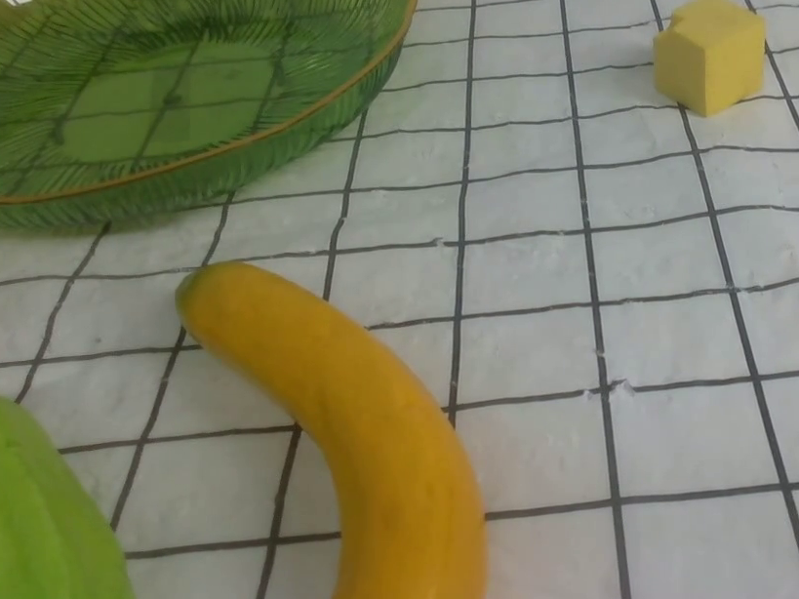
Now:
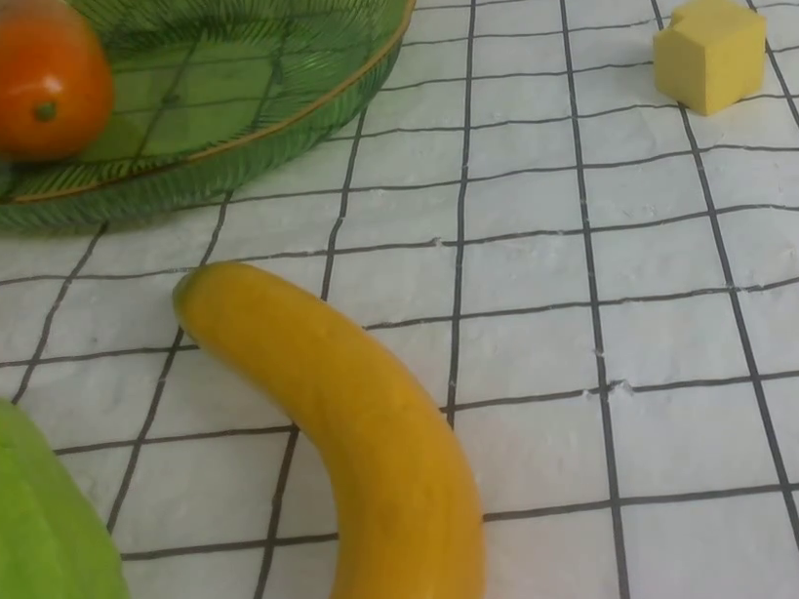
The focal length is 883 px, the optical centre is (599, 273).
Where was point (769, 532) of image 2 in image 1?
[768, 531]
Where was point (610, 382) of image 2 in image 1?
[611, 382]
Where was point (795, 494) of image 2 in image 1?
[795, 493]
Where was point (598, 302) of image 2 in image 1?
[599, 303]
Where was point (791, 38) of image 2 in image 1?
[791, 39]
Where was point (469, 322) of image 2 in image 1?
[471, 322]
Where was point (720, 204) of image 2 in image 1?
[720, 205]
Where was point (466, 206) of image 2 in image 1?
[467, 206]
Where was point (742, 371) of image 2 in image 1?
[742, 371]
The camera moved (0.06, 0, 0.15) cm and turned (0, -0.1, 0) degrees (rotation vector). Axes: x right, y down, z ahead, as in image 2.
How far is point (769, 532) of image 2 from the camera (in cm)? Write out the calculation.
In image 1: (768, 531)
Lens distortion: small
With the camera's turn undone = (768, 531) rotated by (0, 0.1, 0) degrees = (770, 531)
Disparity in x = 770 - 769 = 1 px, too small to triangulate
Depth ~ 23.4 cm
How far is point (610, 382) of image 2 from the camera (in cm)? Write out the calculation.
In image 1: (611, 382)
Lens distortion: small
With the camera's turn undone = (611, 382) rotated by (0, 0.1, 0) degrees = (613, 382)
Disparity in x = 613 - 610 = 3 px, too small to triangulate
Depth ~ 27.6 cm
